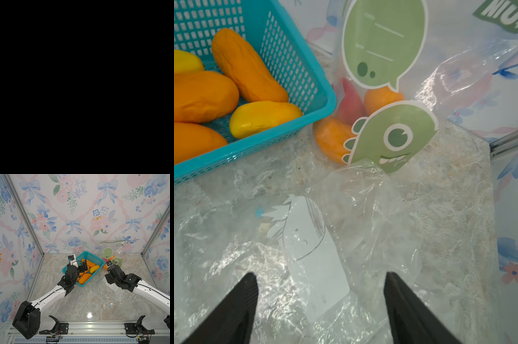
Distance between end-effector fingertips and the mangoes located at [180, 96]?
0.313 m
